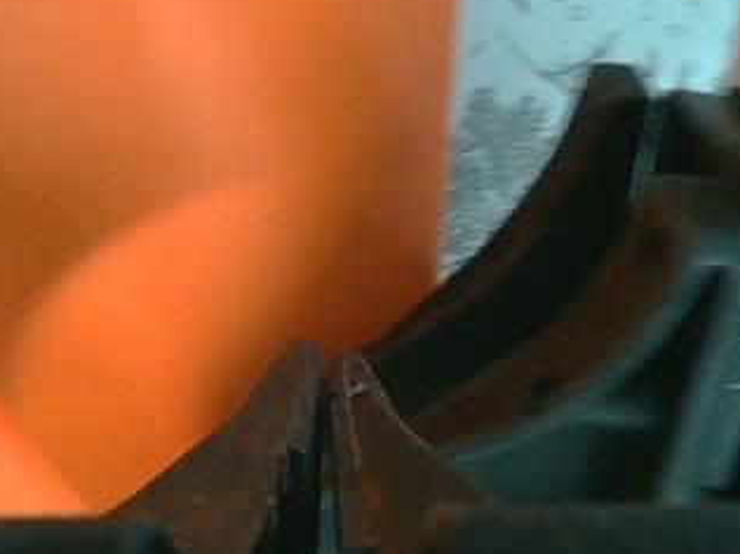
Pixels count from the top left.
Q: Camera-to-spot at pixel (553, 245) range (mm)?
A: About 192 mm.
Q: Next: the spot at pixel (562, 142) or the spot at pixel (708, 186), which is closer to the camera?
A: The spot at pixel (708, 186).
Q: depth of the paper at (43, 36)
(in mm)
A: About 168 mm.
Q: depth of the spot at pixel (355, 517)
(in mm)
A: About 80 mm.
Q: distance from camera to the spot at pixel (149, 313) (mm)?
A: About 193 mm.
